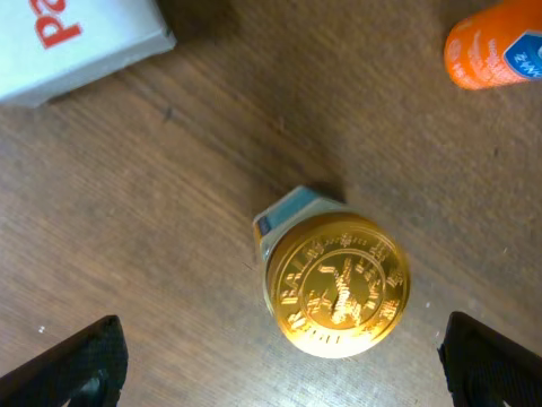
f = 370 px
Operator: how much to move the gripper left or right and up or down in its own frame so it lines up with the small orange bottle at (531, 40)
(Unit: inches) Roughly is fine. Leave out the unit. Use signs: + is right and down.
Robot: [3, -3]
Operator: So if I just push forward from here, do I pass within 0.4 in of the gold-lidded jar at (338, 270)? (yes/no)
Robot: No.
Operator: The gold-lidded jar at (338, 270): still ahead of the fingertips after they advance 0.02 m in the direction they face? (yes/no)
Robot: No.
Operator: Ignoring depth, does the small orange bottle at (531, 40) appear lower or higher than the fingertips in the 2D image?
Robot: Higher.
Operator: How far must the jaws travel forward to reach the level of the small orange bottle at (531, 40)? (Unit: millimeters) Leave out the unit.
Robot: 43
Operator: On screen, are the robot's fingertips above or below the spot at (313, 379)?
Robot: Above.
